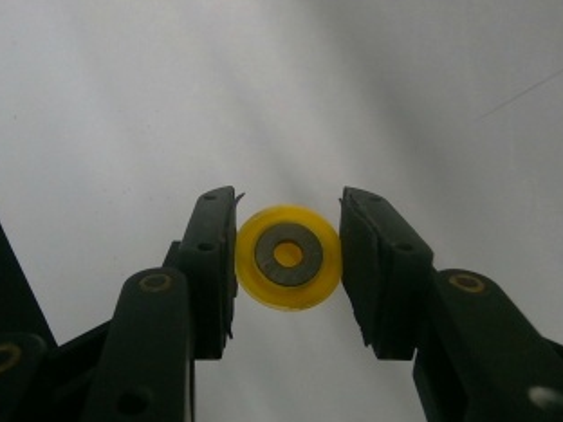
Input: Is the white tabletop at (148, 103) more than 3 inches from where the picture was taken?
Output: yes
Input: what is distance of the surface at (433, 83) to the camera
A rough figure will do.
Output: 18 centimeters
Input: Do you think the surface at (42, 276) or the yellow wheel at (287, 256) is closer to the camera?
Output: the yellow wheel at (287, 256)
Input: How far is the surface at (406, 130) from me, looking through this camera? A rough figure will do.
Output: 18 centimeters
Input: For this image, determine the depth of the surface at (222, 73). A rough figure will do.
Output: 18 centimeters
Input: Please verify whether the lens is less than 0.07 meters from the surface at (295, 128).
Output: no
